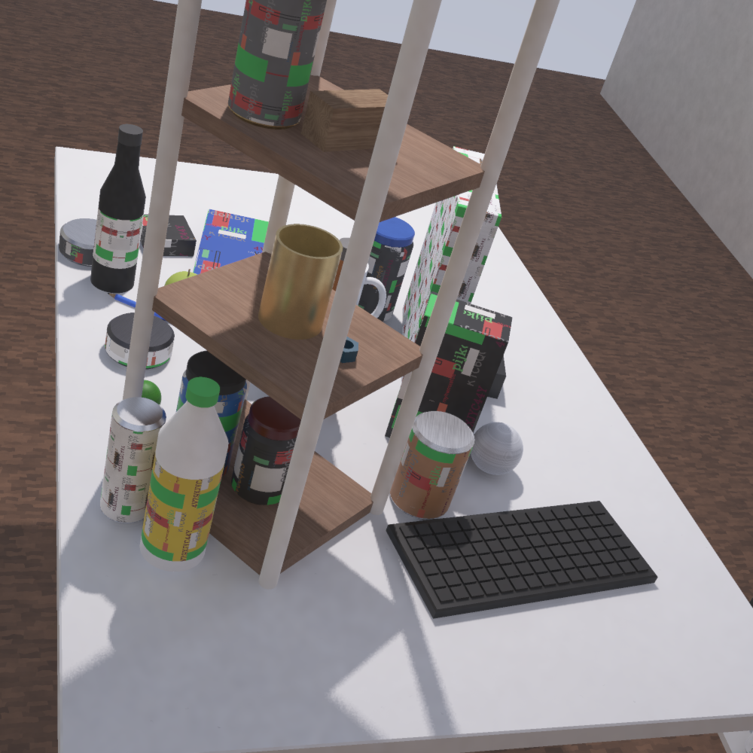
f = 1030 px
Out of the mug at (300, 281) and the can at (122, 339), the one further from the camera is the can.
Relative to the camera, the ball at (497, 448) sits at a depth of 4.2 feet.
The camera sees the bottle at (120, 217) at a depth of 4.5 feet.
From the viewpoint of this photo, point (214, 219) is 5.4 feet away.
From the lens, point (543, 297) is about 5.7 feet away.
